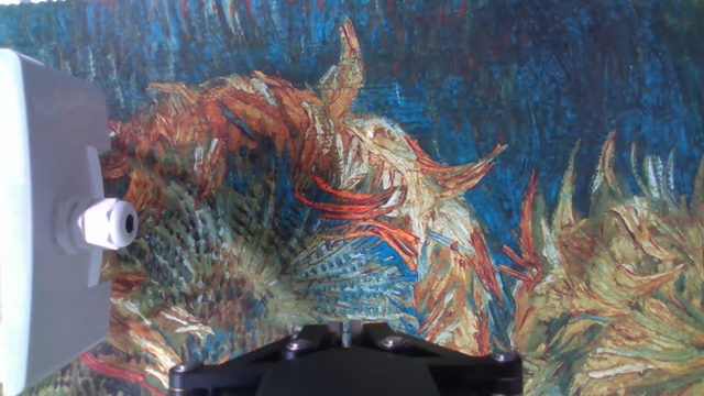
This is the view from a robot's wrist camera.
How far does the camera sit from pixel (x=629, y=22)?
About 0.43 m

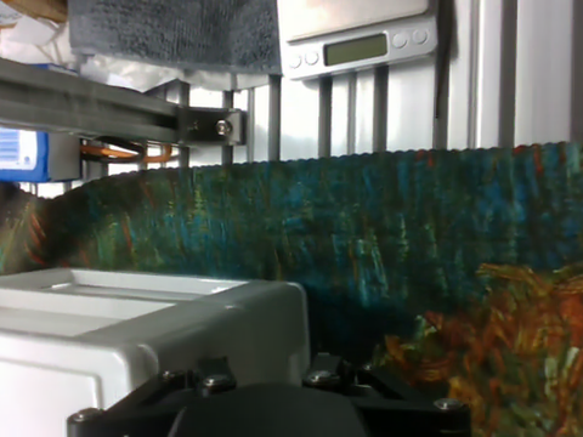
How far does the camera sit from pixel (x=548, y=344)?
About 0.34 m

